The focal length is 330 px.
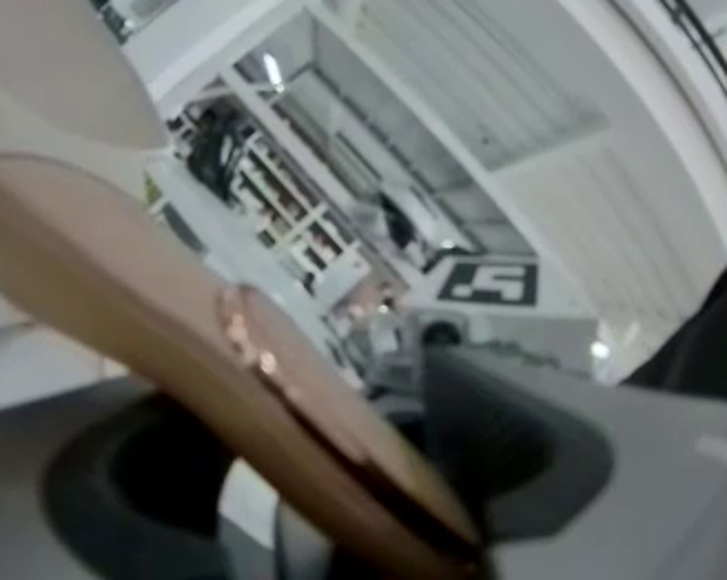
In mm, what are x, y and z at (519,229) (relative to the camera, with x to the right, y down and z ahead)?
(558, -195, 1131)

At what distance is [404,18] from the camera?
1945 mm

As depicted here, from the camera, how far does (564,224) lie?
2675 mm

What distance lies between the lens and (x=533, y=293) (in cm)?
16.1

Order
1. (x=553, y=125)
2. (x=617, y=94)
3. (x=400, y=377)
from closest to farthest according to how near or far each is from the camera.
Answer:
(x=400, y=377)
(x=617, y=94)
(x=553, y=125)

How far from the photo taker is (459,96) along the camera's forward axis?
2323 millimetres

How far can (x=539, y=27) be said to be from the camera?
110.0cm

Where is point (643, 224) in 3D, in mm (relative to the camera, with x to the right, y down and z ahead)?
(1918, -321, 1925)

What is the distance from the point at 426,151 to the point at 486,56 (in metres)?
1.193

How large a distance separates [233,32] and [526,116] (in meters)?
1.981

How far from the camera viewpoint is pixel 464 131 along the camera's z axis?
8.805 feet

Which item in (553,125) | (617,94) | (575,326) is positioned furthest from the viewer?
(553,125)

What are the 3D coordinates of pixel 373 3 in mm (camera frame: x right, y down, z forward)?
(129, -2234, 1994)

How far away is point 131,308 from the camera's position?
0.064 meters

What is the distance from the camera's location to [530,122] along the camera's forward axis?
1999 millimetres

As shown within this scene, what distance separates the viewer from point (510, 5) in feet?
3.587

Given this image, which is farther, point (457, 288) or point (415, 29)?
point (415, 29)

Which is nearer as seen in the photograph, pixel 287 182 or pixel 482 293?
pixel 482 293

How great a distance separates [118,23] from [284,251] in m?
4.609

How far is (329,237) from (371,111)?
4127 mm

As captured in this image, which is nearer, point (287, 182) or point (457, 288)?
point (457, 288)

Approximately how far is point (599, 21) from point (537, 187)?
5.439ft

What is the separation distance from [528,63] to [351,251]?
4.203m
